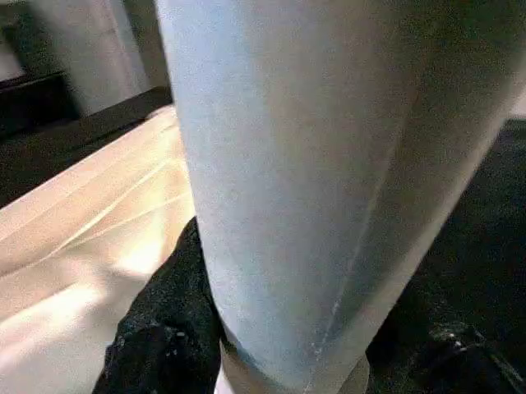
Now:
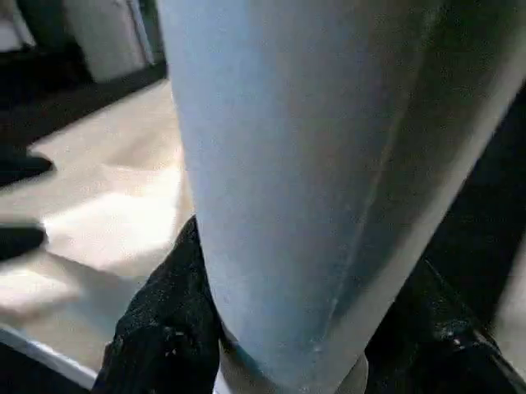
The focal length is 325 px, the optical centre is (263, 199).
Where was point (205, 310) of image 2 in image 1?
on the gripper
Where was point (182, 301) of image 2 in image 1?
on the gripper
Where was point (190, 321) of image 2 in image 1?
on the gripper
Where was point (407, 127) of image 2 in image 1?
on the gripper
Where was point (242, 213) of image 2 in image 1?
moved
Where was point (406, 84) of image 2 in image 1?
on the gripper
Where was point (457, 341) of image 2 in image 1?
on the gripper
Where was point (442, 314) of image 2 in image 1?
on the gripper
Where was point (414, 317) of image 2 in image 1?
on the gripper
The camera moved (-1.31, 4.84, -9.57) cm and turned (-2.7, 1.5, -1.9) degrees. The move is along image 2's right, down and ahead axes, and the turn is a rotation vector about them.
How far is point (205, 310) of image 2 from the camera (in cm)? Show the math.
In image 1: it moves with the camera, so can't triangulate
Estimated depth ~ 7.4 cm
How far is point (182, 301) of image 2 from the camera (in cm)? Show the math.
In image 1: it moves with the camera, so can't triangulate
Estimated depth ~ 7.1 cm
